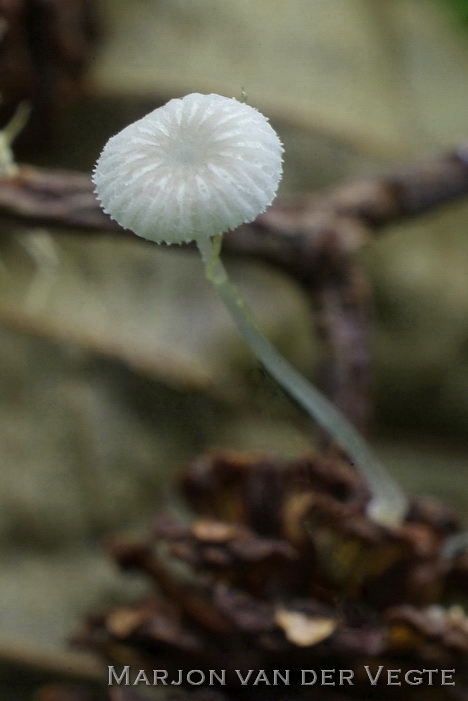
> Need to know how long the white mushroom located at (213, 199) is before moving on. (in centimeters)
Somewhere around 1.2 centimeters.
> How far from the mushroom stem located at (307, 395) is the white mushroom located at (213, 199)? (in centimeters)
My estimate is 1.0 centimeters.
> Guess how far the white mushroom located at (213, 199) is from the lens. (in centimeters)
I'd estimate 3.1 centimeters.
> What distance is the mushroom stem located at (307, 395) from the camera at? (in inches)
About 1.6 inches from the camera.
